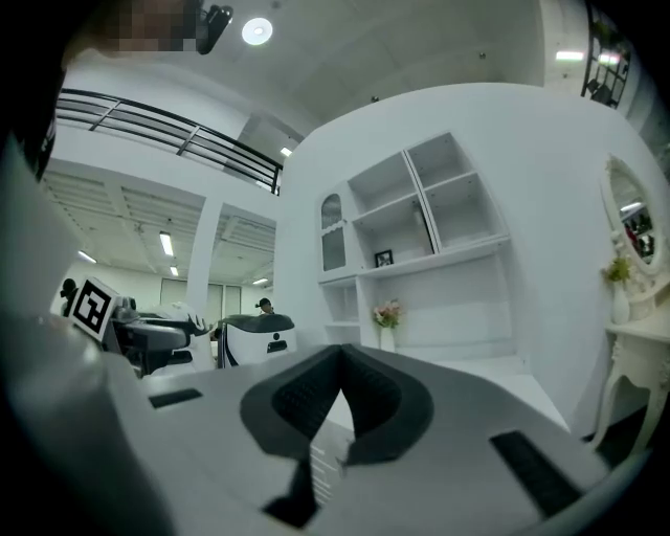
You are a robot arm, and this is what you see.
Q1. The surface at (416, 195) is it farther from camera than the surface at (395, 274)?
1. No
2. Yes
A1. 1.

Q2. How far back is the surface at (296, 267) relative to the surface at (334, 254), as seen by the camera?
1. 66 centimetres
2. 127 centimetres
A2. 1.

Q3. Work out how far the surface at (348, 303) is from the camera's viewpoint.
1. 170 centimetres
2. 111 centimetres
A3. 2.

